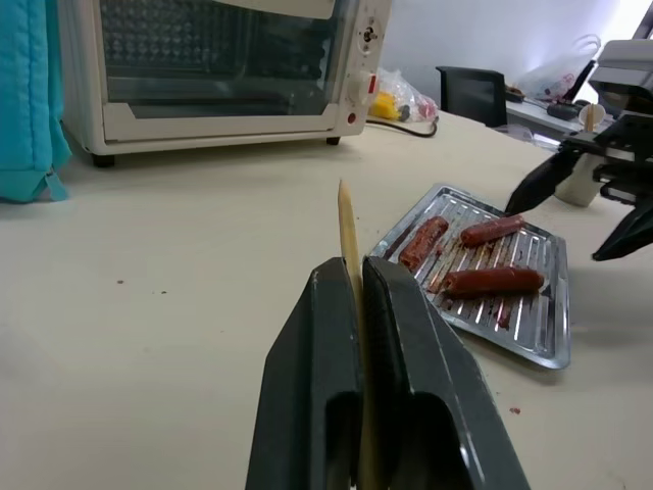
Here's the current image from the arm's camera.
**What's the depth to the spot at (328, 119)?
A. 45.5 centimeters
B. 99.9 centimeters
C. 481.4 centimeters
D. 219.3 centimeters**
A

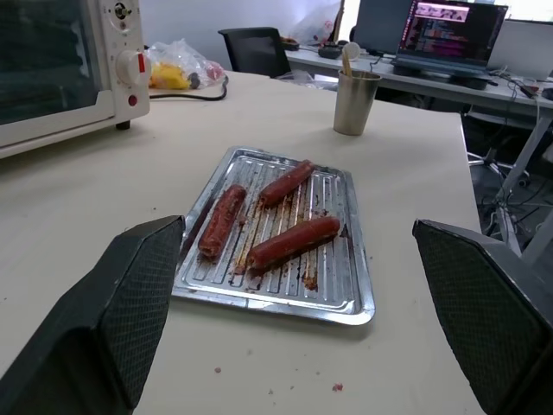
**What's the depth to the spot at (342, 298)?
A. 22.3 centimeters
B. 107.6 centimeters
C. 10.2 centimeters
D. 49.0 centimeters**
A

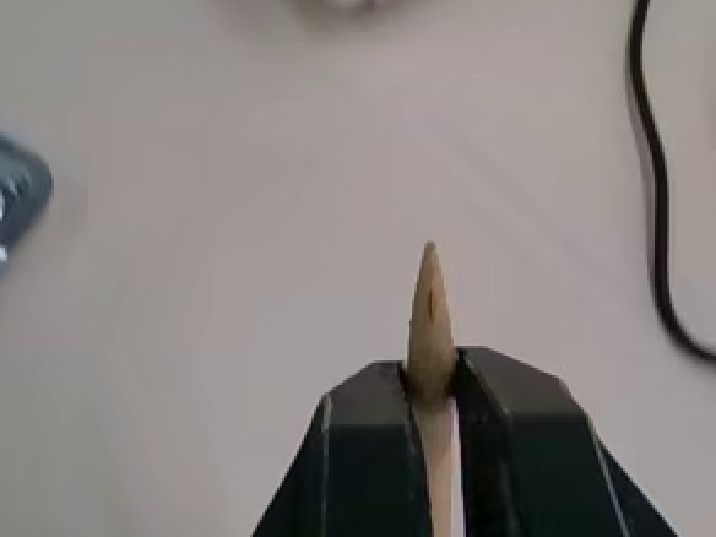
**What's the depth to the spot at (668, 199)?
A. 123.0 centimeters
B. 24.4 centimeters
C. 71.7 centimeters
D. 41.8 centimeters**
D

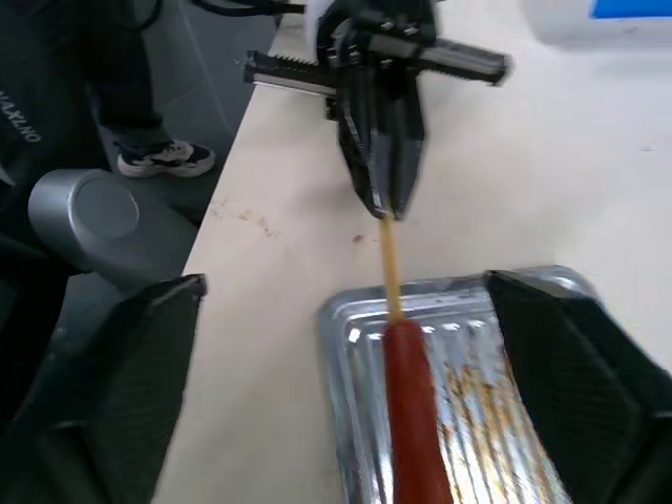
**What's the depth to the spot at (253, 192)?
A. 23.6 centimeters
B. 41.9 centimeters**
A

